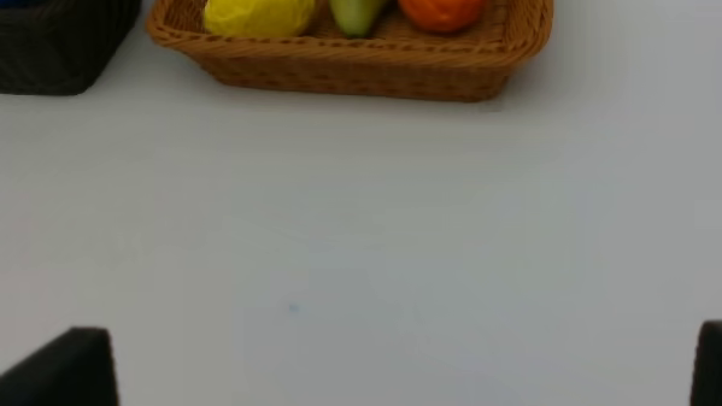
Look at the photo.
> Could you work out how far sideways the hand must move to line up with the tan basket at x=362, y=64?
18 mm to the left
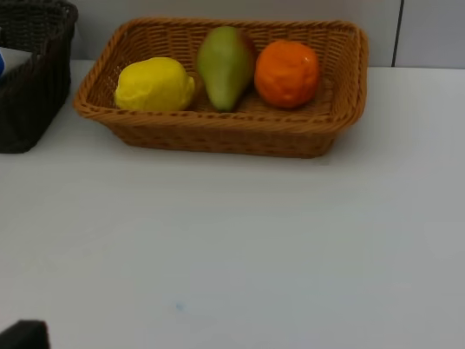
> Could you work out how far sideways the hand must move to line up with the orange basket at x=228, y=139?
19 mm to the left
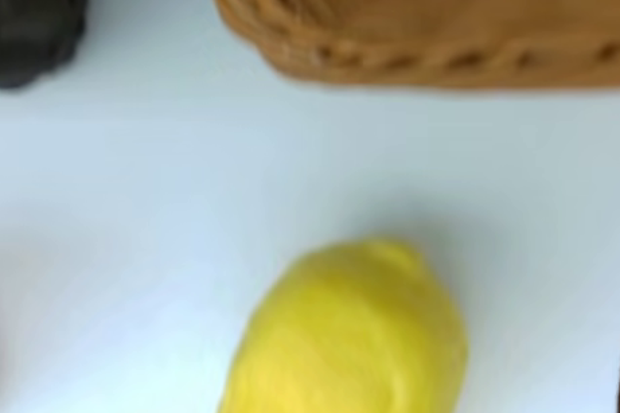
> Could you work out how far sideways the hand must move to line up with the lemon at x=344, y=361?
11 mm to the right
